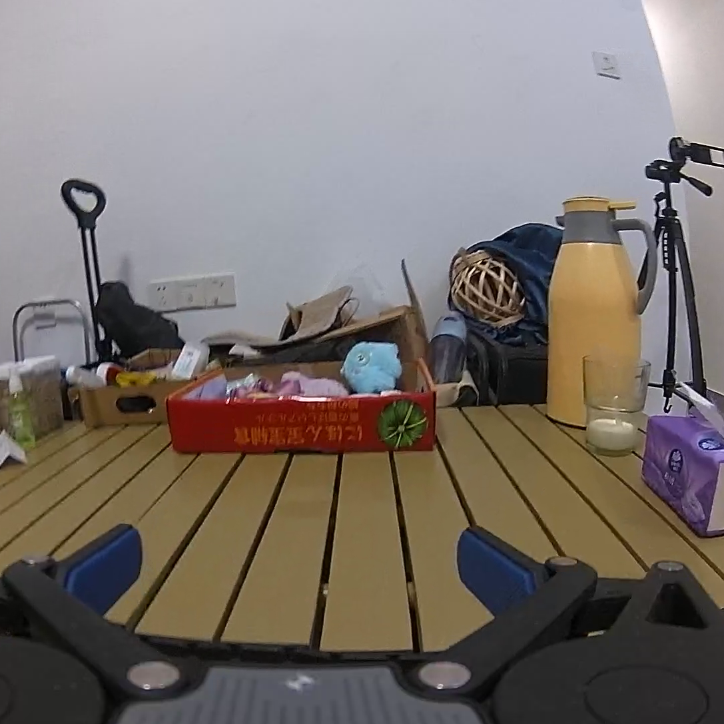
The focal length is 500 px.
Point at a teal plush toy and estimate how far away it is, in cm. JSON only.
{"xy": [369, 366], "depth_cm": 72.8}
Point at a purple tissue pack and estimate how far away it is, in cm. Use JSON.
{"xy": [713, 479], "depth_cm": 28.4}
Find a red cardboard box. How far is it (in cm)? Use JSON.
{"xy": [300, 426], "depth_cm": 57.9}
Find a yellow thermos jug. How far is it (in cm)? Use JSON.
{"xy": [593, 313], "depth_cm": 54.8}
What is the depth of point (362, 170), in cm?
119.9
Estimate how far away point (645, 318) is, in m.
1.18
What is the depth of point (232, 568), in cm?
35.4
